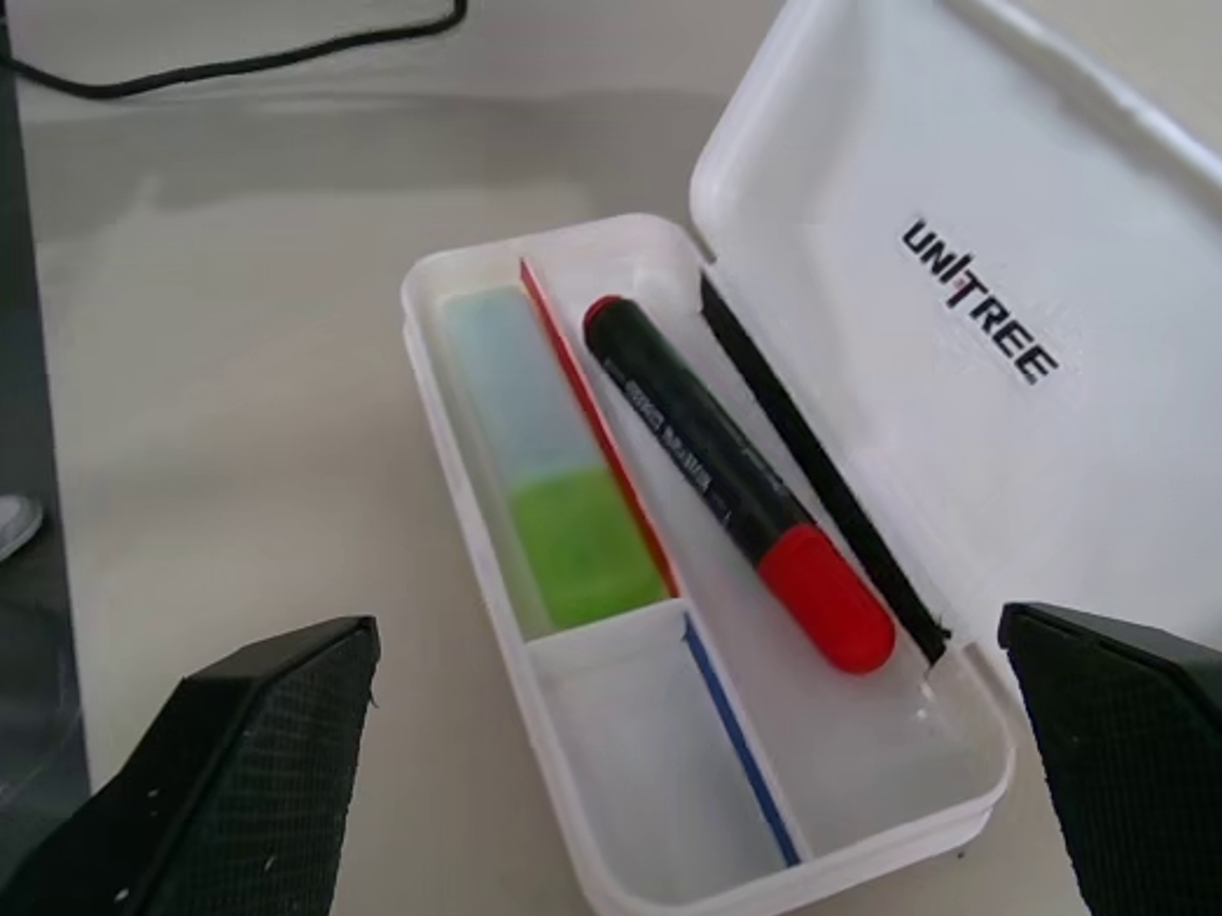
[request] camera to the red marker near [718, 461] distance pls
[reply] 223 mm, roughly.
